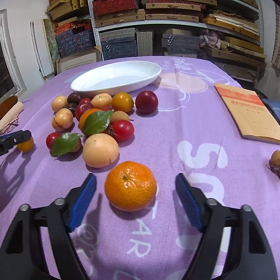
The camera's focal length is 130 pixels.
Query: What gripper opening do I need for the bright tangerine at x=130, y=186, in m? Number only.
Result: 0.047
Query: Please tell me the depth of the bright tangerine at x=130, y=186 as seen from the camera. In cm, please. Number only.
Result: 10.1
